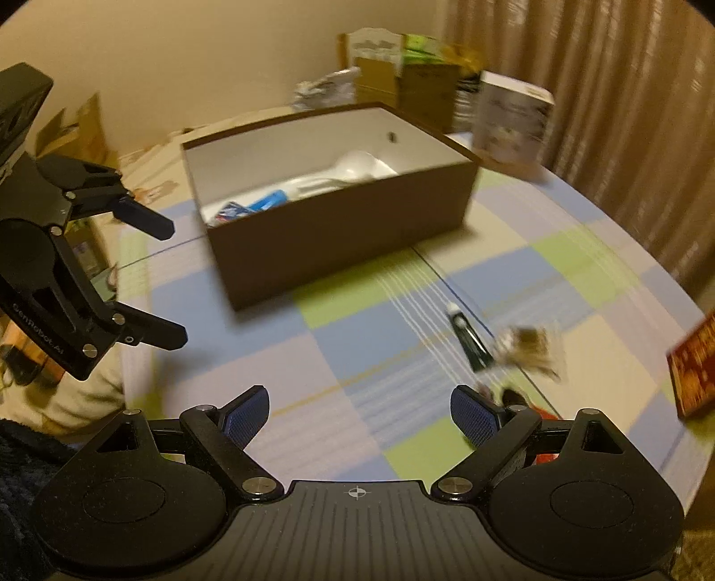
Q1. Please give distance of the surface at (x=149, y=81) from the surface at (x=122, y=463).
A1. 180.6 cm

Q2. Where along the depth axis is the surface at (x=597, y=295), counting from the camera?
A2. 39.2 cm

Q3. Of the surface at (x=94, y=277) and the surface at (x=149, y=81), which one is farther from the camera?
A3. The surface at (x=149, y=81)

